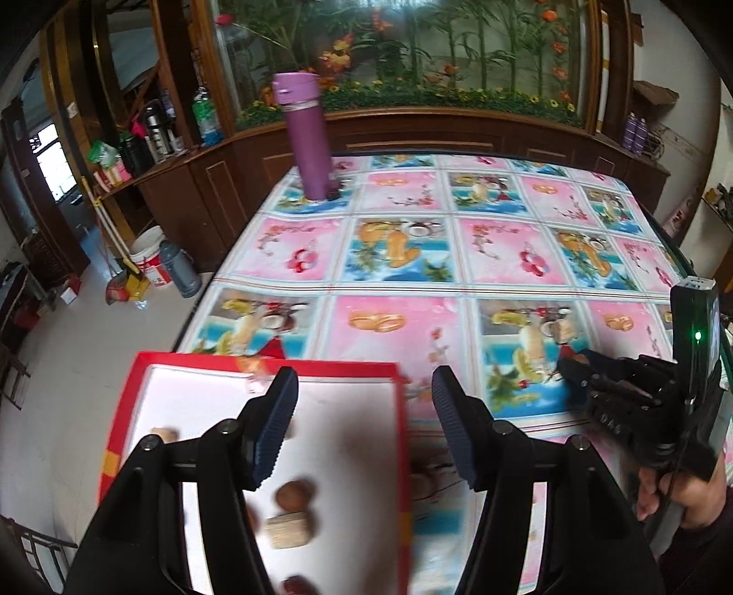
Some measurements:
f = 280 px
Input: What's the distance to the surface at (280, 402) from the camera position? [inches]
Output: 3.7
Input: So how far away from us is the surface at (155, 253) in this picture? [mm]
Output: 1320
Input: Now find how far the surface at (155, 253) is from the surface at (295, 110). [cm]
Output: 150.5
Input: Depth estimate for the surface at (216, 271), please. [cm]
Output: 33.1
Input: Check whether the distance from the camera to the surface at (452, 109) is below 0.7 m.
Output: No.
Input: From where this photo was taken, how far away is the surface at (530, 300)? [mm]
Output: 261
